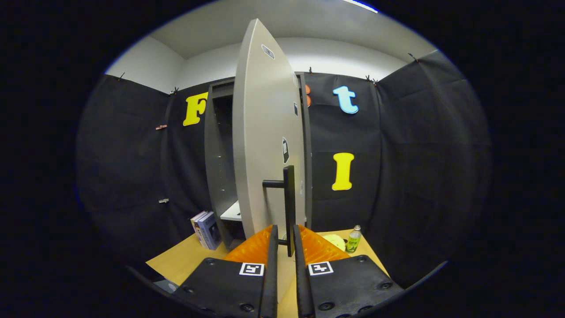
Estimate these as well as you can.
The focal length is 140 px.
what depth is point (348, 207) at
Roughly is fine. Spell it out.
thirty-nine inches

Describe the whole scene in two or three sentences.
A gripper with orange fingers reaches toward a tall grey cabinet whose pale door stands open toward the camera. Black curtains decorated with colourful letters hang behind it. A box and a bottle sit on a wooden surface on either side of the cabinet.

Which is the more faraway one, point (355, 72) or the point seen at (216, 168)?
point (355, 72)

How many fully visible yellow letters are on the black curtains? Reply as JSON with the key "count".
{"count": 2}

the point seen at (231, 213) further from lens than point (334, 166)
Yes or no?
no

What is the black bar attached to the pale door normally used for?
Pulling the door open or shut

